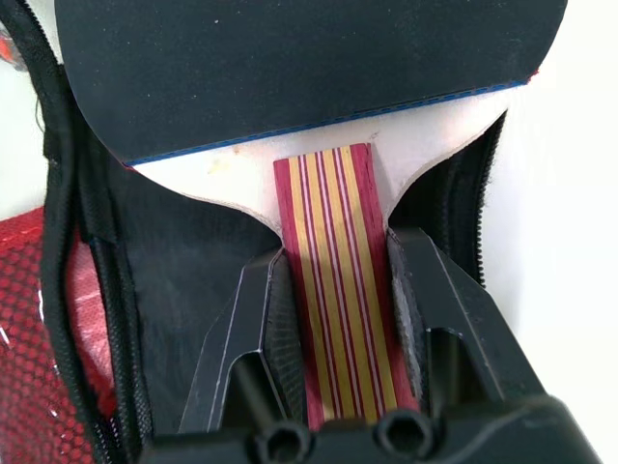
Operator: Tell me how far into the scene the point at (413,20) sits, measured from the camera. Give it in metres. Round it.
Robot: 0.09
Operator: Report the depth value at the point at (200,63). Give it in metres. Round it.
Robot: 0.10
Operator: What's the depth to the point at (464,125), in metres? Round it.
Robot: 0.09
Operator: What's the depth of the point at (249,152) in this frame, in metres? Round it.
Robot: 0.10
